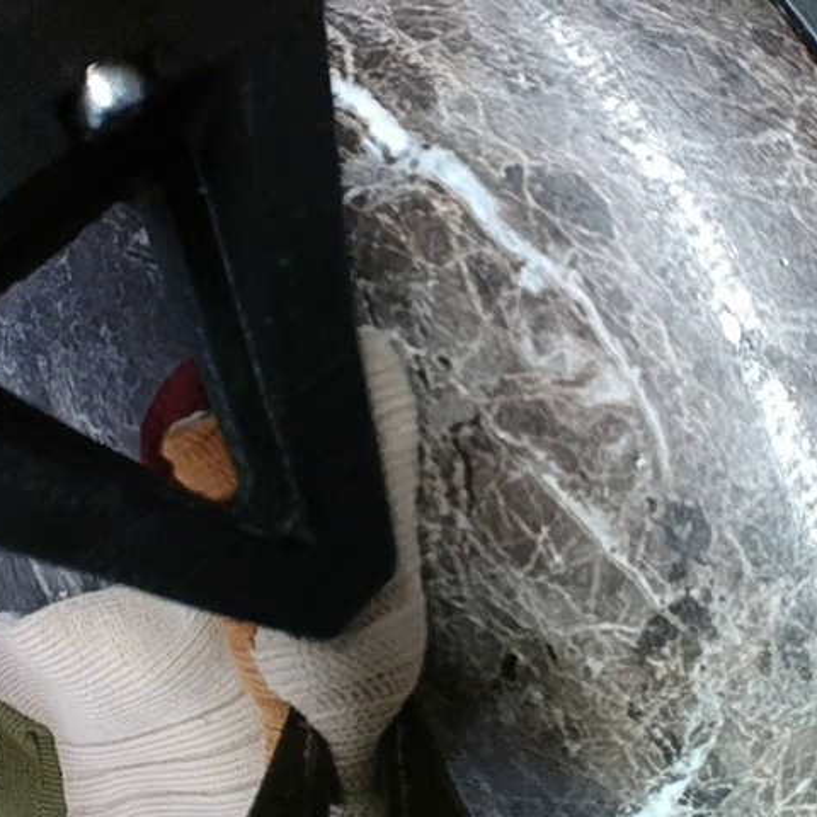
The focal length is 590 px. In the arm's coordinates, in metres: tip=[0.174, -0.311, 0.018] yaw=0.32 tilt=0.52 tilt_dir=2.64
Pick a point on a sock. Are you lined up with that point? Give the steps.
Sock: at (97, 705)
Where the gripper would land: (357, 720)
Offset right in the image ~ -0.069 m
Offset up in the image ~ -0.016 m (as if seen from straight overhead; perspective puts the point's pixel above the landing spot)
Image right, in the arm's axes = (cos(yaw), sin(yaw)) = (cos(0.32), sin(0.32)) = (0.949, 0.315)
Image up, in the arm's axes = (-sin(yaw), cos(yaw)) = (-0.315, 0.949)
Move = offset right * image right + offset up * image up = -0.069 * (0.949, 0.315) + (-0.016) * (-0.315, 0.949) = (-0.060, -0.037) m
Target = tip + move = (0.174, -0.311) + (-0.060, -0.037) = (0.114, -0.348) m
Length of the move = sqrt((-0.060)**2 + (-0.037)**2) = 0.070 m
Lined up (within 0.02 m)? 0.070 >= 0.02, so no
